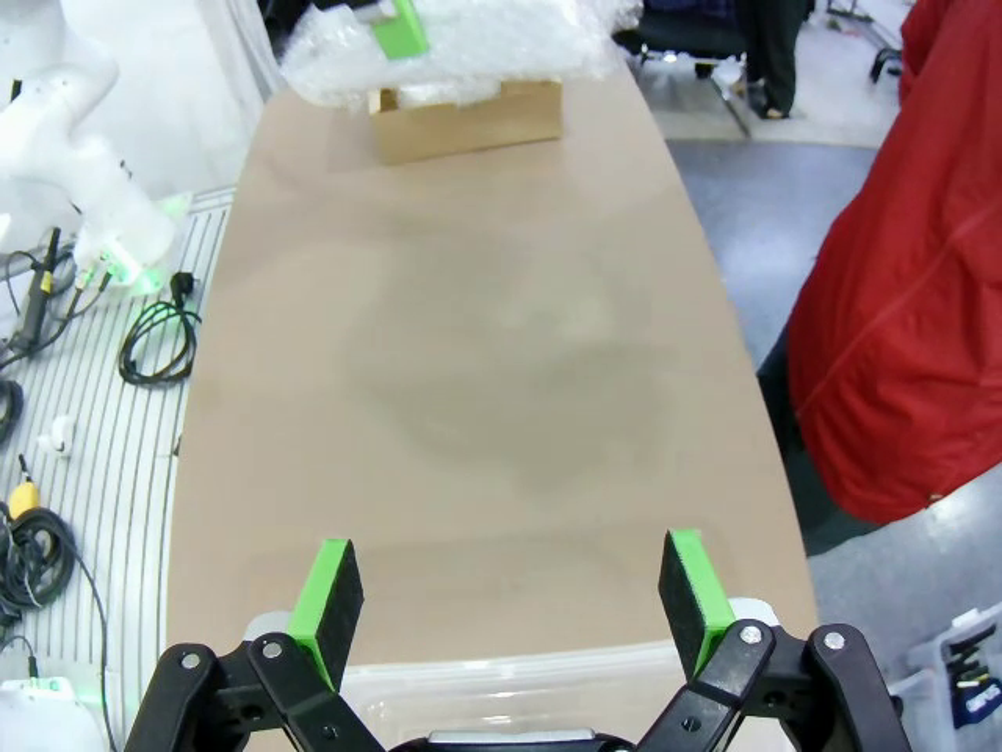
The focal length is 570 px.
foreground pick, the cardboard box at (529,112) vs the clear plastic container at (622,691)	the clear plastic container
